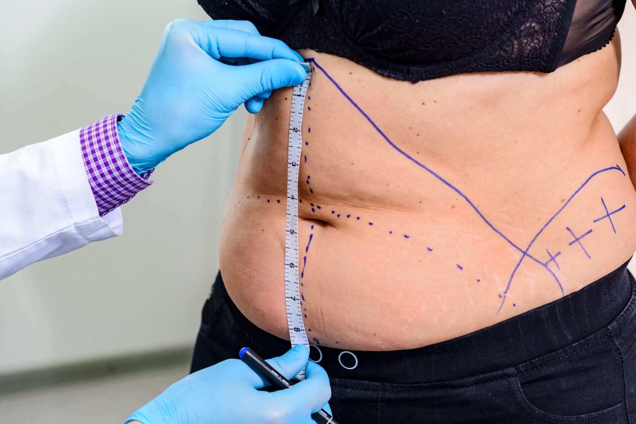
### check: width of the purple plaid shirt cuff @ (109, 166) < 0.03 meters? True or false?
False.

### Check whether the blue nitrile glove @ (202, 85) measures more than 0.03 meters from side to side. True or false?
True.

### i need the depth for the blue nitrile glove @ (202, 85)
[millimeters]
502 millimeters.

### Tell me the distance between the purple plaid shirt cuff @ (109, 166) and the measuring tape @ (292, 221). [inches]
5.7 inches.

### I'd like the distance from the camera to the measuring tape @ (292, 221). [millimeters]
512 millimeters.

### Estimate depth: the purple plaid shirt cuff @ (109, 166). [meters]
0.502 meters.

